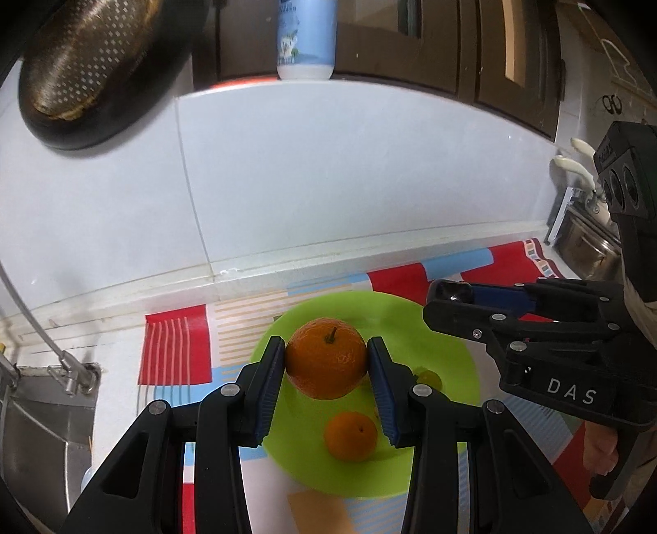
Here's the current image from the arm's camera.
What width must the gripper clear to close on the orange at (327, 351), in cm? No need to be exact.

~4 cm.

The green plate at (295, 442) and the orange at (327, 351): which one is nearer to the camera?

The orange.

